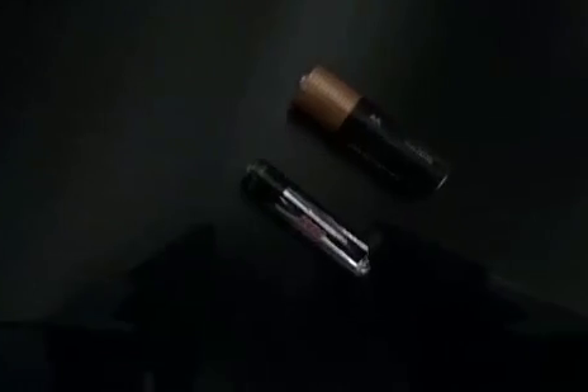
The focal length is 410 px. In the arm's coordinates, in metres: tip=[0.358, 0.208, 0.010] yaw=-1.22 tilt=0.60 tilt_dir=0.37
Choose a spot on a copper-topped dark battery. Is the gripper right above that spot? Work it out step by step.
Copper-topped dark battery: at (366, 140)
Going straight down, the gripper lands at: (285, 238)
Gap right in the picture ~ 0.024 m
Gap up in the picture ~ 0.028 m
Picture right, in the arm's axes = (cos(yaw), sin(yaw)) = (cos(-1.22), sin(-1.22)) = (0.344, -0.939)
Picture up, in the arm's axes = (-sin(yaw), cos(yaw)) = (0.939, 0.344)
Move = gap right * picture right + gap up * picture up = 0.024 * (0.344, -0.939) + 0.028 * (0.939, 0.344) = (0.035, -0.013) m
Target = tip + move = (0.358, 0.208) + (0.035, -0.013) = (0.393, 0.195) m
Distance to move = sqrt(0.035**2 + (-0.013)**2) = 0.037 m
Lined up (within 0.02 m)? 0.037 >= 0.02, so no
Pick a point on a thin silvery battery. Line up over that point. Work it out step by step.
Thin silvery battery: at (308, 217)
Going straight down, the gripper lands at: (285, 238)
Gap right in the picture ~ 0.006 m
Gap up in the picture ~ 0.005 m
Picture right, in the arm's axes = (cos(yaw), sin(yaw)) = (cos(-1.22), sin(-1.22)) = (0.344, -0.939)
Picture up, in the arm's axes = (-sin(yaw), cos(yaw)) = (0.939, 0.344)
Move = gap right * picture right + gap up * picture up = 0.006 * (0.344, -0.939) + 0.005 * (0.939, 0.344) = (0.007, -0.004) m
Target = tip + move = (0.358, 0.208) + (0.007, -0.004) = (0.365, 0.204) m
Distance to move = sqrt(0.007**2 + (-0.004)**2) = 0.008 m
Already lined up (within 0.02 m)? 0.008 < 0.02, so yes
